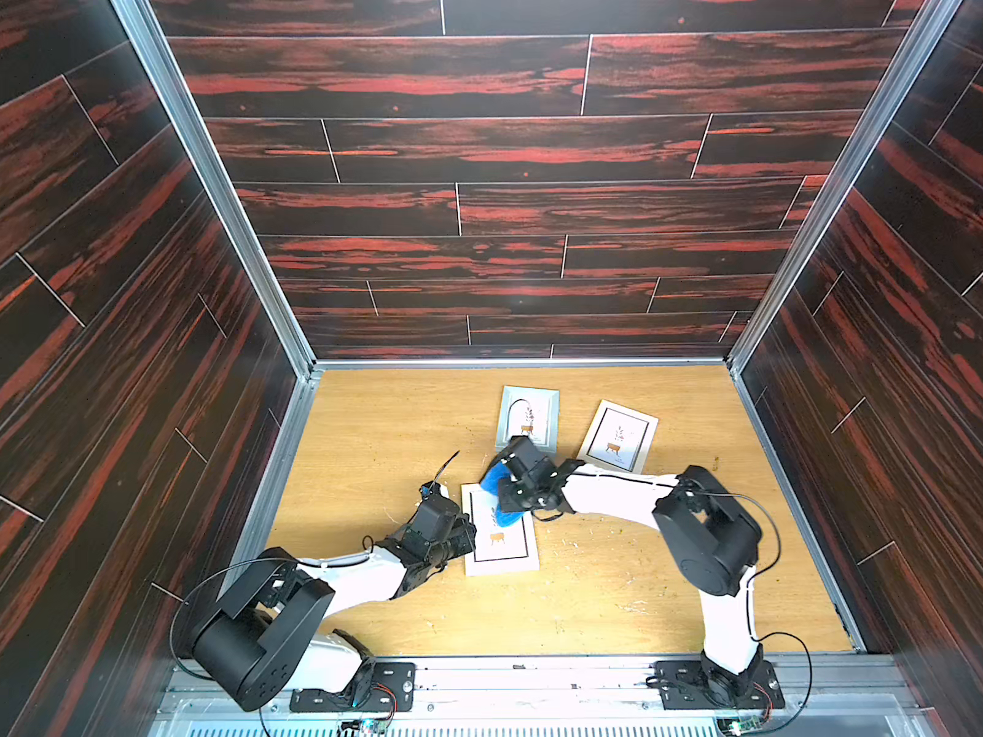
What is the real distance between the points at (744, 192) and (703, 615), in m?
0.794
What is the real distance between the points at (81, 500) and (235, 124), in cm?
66.7
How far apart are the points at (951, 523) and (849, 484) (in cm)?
19.1
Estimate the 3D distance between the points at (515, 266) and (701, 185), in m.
0.400
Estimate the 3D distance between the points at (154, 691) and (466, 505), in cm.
59.1
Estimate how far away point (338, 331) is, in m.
1.188
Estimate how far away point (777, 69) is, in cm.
73.5
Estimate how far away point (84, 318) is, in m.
0.601
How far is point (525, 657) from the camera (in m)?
0.801
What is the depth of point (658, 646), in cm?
80.1
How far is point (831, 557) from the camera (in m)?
0.918
